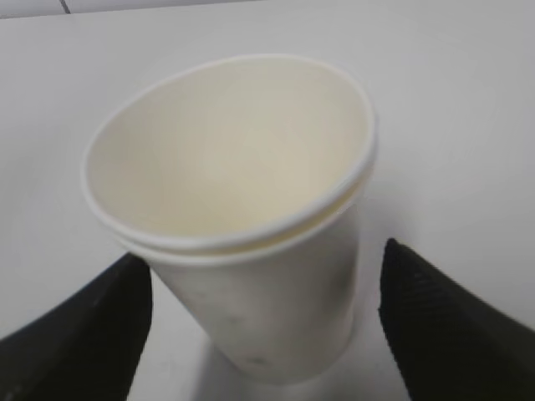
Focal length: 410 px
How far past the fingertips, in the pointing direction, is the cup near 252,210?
~2.4 cm.
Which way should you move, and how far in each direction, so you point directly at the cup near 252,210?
Left by 0.4 cm / up by 0.8 cm.
